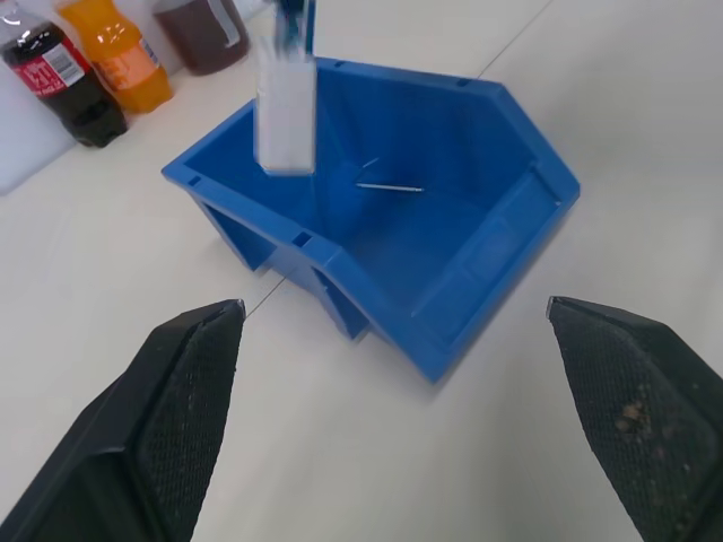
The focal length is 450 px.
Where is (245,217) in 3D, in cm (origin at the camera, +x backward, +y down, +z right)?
(-20.8, -2.6, -5.4)

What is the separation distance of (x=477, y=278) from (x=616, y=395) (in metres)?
0.129

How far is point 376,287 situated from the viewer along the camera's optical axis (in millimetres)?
181

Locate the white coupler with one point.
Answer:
[285, 114]

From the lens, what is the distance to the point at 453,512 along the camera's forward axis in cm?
17.0

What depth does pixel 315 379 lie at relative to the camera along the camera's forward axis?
0.749 ft

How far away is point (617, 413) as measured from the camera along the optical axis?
0.075 meters

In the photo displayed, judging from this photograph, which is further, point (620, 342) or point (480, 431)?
point (480, 431)

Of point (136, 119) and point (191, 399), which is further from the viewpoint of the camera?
point (136, 119)

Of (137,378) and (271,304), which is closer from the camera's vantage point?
(137,378)

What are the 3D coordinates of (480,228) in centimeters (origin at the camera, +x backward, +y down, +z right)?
(-20.6, -2.0, 5.5)

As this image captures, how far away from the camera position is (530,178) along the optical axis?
21.6cm

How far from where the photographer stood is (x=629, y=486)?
0.072m

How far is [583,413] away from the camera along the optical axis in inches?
3.40

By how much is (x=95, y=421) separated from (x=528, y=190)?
0.667 feet

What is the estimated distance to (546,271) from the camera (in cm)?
22.4

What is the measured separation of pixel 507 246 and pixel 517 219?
0.047 ft

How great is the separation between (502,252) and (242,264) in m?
0.175
